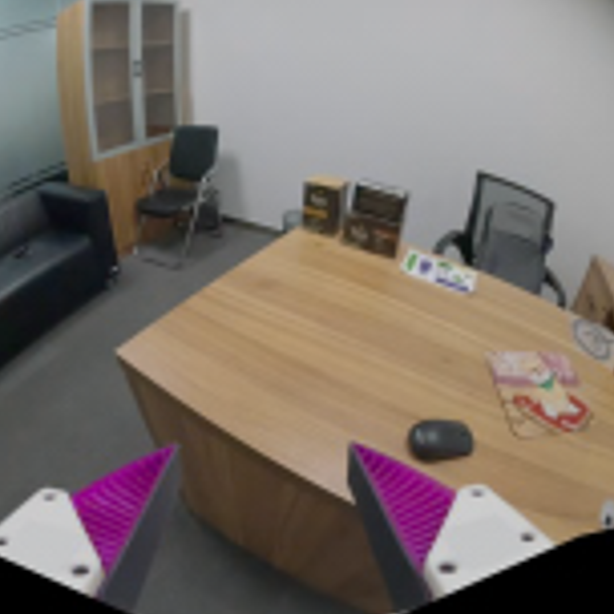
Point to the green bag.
no green bag in view
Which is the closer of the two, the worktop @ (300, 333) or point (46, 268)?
the worktop @ (300, 333)
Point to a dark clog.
not found
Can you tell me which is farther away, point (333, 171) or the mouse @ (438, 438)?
point (333, 171)
